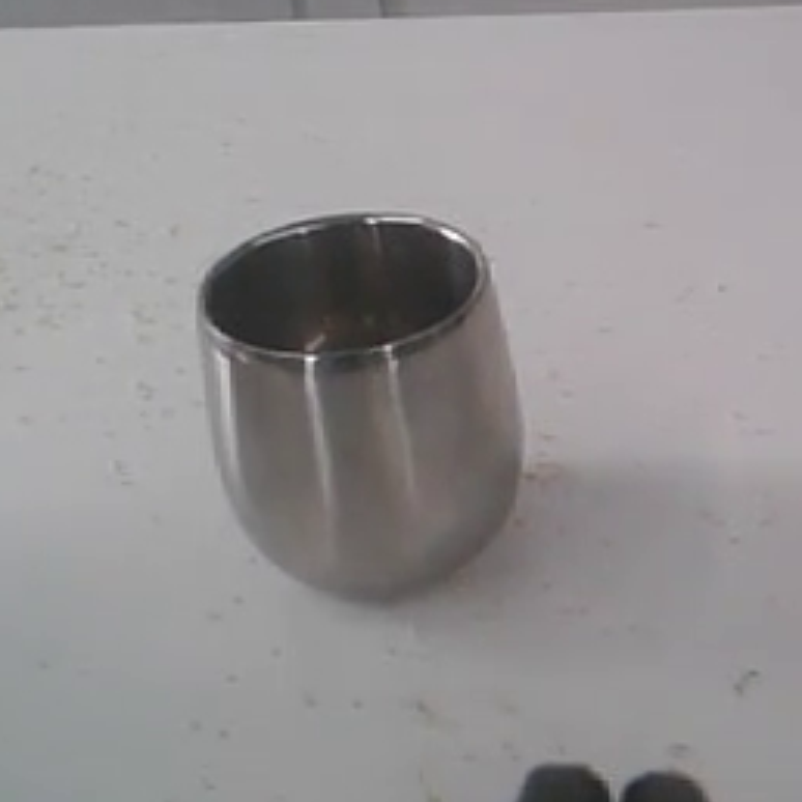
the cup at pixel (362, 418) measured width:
7.4 cm
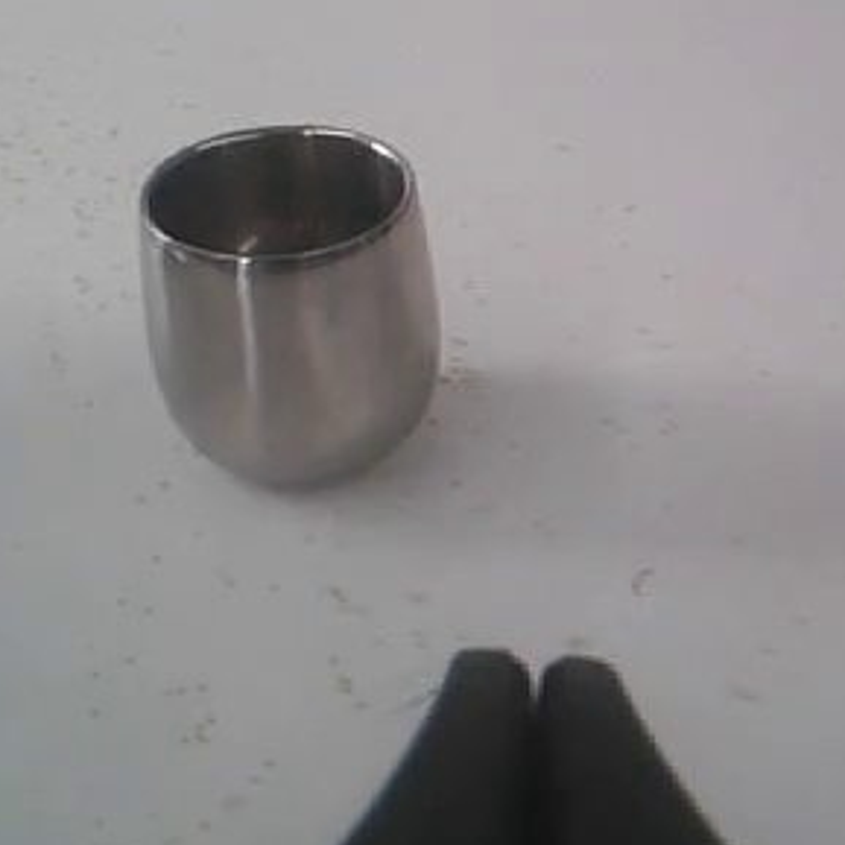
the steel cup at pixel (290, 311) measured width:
7.4 cm
